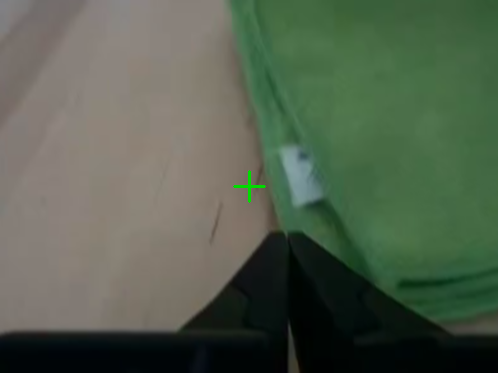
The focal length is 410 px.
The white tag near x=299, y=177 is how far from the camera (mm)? 134
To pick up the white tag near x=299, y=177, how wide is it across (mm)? 10
